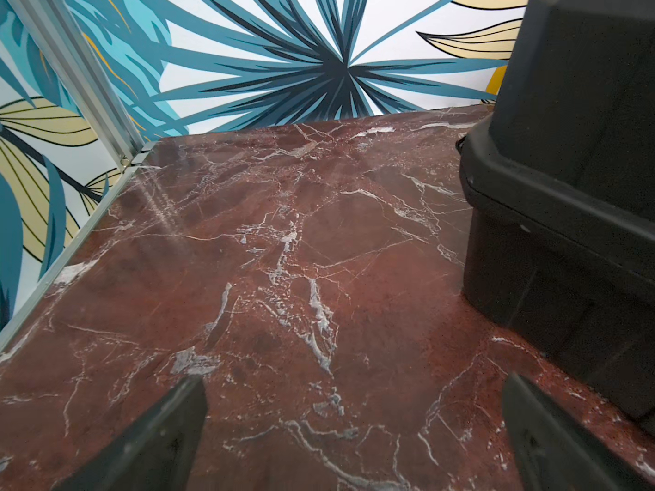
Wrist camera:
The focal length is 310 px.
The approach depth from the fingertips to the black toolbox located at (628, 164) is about 31 mm.
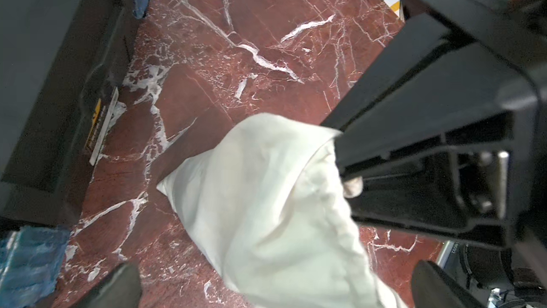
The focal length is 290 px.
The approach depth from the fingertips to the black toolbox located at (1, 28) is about 116 mm.
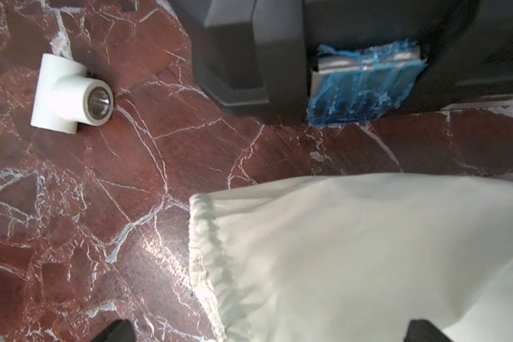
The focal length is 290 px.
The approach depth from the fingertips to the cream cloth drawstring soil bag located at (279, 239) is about 45 mm.
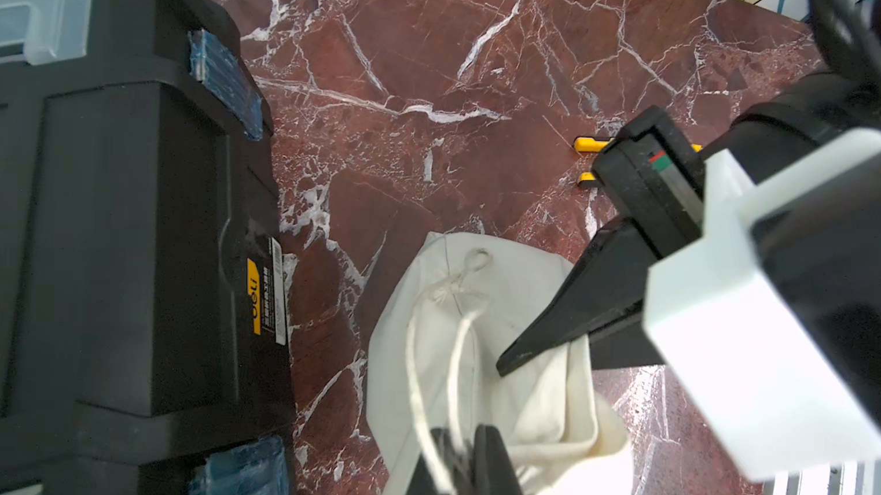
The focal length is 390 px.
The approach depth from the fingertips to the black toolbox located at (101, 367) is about 58 mm.
